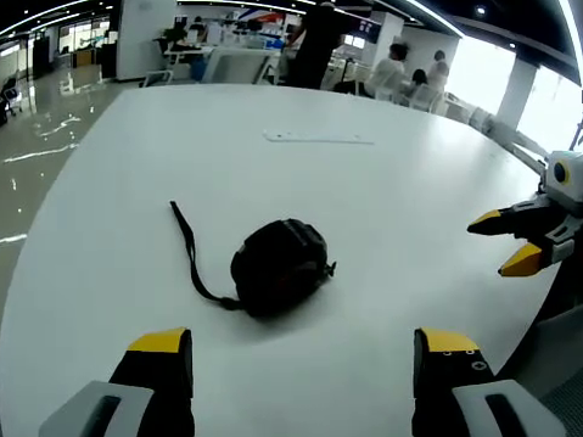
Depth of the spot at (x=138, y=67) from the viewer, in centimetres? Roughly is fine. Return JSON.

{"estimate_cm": 367}

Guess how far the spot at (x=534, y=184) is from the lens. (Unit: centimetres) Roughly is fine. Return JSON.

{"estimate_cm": 70}

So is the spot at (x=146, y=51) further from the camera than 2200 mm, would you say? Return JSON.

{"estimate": true}

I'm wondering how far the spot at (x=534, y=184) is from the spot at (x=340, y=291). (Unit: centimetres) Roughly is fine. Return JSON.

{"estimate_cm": 107}

